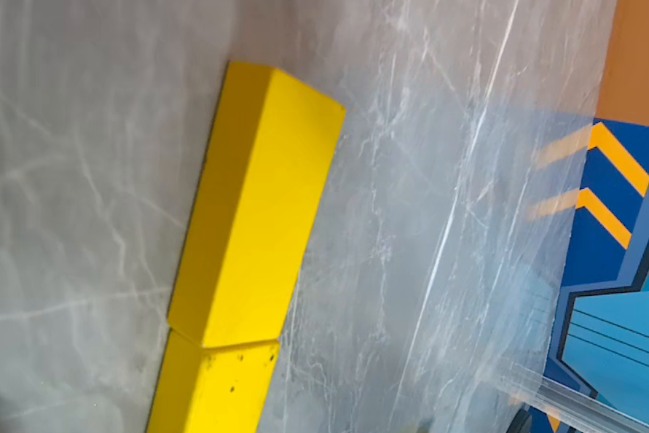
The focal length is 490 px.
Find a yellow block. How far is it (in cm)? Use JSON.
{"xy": [276, 130], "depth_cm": 10.6}
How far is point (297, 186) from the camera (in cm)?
11.8
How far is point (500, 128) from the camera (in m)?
0.25
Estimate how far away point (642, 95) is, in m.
0.39
